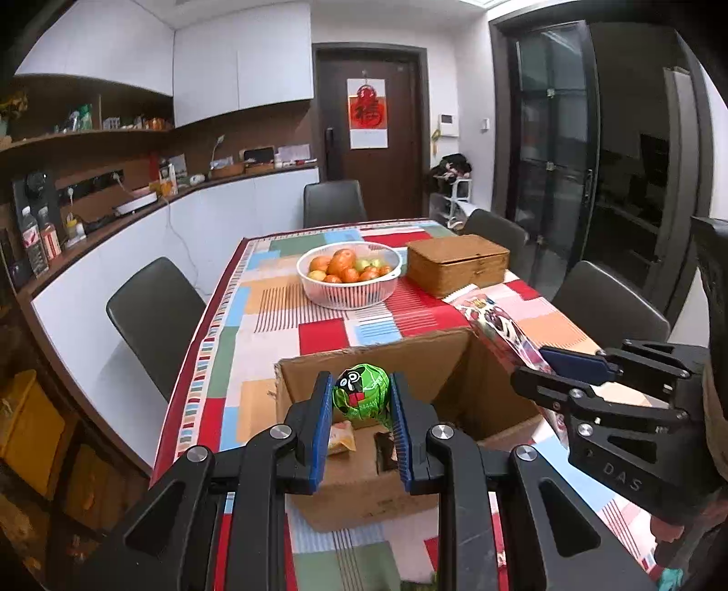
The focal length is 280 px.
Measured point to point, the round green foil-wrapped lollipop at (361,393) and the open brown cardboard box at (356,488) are 11.1 cm apart.
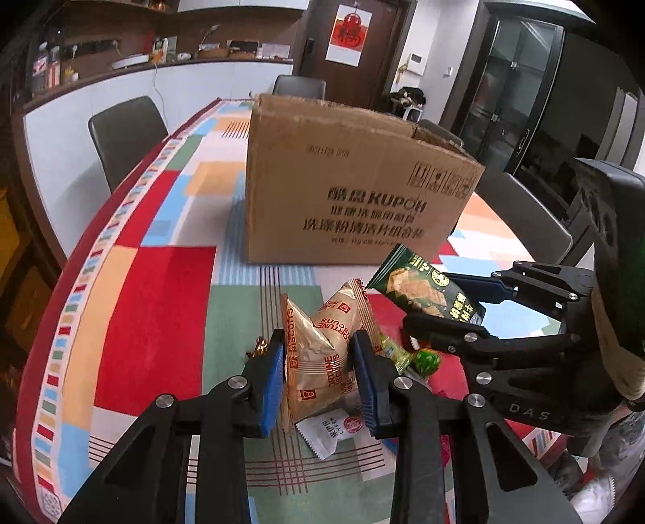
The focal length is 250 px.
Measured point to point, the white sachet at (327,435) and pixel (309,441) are 1.5 cm apart.
